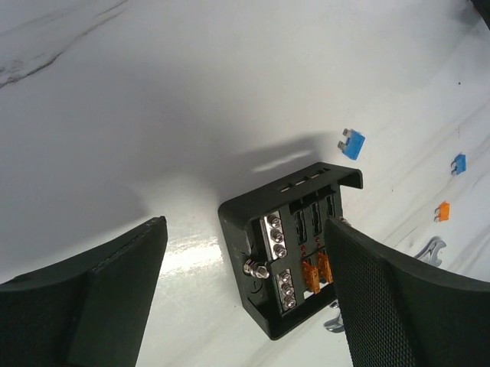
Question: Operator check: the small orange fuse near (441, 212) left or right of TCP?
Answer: It's right for the small orange fuse near (441, 212).

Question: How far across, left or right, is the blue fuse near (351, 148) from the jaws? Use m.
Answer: Roughly 0.085 metres to the right for the blue fuse near (351, 148).

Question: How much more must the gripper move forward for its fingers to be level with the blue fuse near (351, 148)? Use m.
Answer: About 0.080 metres, forward only.

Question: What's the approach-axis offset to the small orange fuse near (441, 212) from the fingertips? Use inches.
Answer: About 3.7 inches along the axis.

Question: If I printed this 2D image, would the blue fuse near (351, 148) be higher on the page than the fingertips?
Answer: Yes.

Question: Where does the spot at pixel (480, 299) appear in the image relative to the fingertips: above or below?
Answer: In the image, the spot at pixel (480, 299) is below the fingertips.

